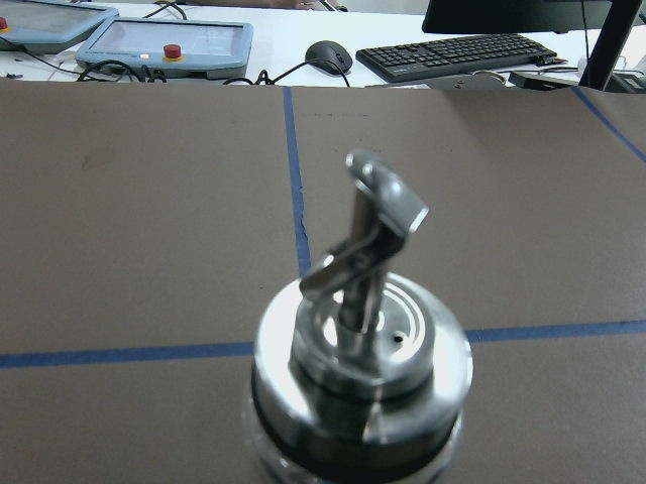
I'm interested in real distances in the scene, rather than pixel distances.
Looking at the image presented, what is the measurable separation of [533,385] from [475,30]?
1.917 feet

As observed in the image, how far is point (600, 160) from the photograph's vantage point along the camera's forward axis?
51.9 centimetres

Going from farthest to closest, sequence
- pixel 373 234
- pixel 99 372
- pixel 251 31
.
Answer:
pixel 251 31, pixel 99 372, pixel 373 234

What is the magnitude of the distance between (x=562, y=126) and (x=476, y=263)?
307 mm

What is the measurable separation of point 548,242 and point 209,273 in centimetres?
28.7

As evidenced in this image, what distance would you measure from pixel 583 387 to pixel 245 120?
41.1cm

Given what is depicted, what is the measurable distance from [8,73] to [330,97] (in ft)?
1.945

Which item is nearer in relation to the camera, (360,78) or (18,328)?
(18,328)

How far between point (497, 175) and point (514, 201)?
4.3 centimetres

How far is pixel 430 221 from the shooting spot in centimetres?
41.5

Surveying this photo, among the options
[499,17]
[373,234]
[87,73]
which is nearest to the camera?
[373,234]

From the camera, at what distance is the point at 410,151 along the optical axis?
1.648 feet

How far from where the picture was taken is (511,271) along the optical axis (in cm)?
37.4

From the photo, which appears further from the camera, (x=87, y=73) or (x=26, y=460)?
(x=87, y=73)

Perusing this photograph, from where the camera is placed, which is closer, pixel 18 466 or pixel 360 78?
pixel 18 466

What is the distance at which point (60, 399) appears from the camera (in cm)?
26.6

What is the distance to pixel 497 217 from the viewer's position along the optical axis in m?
0.426

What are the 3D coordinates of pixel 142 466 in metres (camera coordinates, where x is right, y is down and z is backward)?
(-0.094, 0.118, -0.242)

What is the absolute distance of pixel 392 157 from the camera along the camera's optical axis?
1.610ft

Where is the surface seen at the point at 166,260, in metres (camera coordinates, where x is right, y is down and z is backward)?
(-0.120, 0.015, -0.354)

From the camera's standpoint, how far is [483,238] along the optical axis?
0.402 meters

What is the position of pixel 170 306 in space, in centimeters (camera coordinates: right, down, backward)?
(-10.6, 4.5, -32.2)

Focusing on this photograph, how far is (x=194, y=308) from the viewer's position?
32.2cm
